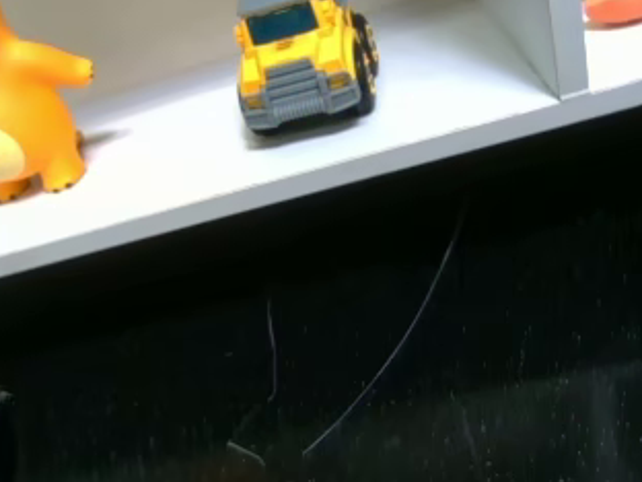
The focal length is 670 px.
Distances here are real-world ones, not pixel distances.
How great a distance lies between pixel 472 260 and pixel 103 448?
209 mm

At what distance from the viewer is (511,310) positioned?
31.7 cm

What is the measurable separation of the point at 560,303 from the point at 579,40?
0.118 meters

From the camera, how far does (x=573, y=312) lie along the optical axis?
305mm

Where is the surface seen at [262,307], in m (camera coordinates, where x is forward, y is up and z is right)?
(0.374, -0.037, -0.033)

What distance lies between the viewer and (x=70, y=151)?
36.3 cm

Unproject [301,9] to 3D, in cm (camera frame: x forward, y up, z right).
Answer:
(29.6, 10.3, -0.9)

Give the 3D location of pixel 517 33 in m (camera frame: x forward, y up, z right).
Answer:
(0.325, 0.101, 0.095)

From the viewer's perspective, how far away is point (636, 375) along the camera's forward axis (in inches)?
10.58

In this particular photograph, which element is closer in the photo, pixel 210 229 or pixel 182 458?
pixel 182 458

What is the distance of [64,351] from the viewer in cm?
39.6

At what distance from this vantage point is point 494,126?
0.288 meters

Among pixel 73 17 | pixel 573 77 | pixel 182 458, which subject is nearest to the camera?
pixel 573 77

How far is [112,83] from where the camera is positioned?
47.8 cm

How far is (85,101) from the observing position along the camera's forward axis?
1.580 feet

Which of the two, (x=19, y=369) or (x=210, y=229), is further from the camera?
(x=210, y=229)

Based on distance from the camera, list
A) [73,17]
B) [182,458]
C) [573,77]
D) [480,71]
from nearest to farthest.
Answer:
[573,77], [182,458], [480,71], [73,17]

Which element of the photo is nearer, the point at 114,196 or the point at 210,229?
the point at 114,196

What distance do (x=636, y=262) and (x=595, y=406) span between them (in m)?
0.089

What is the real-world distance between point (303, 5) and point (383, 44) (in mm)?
110

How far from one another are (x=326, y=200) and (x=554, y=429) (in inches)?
8.95

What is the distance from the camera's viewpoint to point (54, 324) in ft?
1.386

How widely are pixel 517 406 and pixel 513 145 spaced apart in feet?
0.657
